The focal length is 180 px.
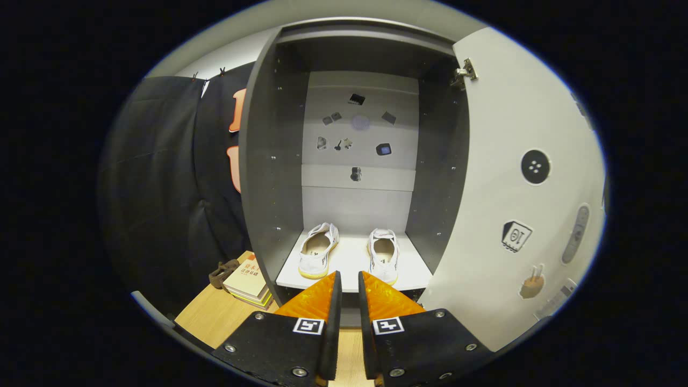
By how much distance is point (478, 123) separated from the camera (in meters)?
0.168

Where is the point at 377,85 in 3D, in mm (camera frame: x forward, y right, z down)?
(433, 89, -415)

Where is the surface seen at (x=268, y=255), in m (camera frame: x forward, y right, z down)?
(0.287, -0.149, 0.117)

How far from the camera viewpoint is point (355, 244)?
47.6cm

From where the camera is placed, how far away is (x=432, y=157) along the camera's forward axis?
379 millimetres

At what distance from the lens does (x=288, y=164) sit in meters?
0.382

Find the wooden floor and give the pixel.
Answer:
(209,317)

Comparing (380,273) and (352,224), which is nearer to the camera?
(380,273)

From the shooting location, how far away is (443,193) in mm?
324

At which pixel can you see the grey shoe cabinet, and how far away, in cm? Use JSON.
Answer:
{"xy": [269, 177], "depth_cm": 28.5}

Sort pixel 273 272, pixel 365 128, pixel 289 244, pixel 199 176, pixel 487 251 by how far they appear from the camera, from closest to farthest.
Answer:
pixel 487 251 < pixel 273 272 < pixel 289 244 < pixel 365 128 < pixel 199 176

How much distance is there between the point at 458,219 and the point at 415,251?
0.770ft

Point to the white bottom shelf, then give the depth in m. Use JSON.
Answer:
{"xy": [352, 260], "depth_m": 0.394}

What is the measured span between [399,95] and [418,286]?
59.2 centimetres

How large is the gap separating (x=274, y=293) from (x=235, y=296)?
361mm

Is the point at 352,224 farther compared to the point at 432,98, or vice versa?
the point at 352,224

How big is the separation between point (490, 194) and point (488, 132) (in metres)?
0.090

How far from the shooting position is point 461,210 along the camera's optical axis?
0.227 m

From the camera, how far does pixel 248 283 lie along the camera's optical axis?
18.39 inches

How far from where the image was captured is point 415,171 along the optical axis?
19.44 inches
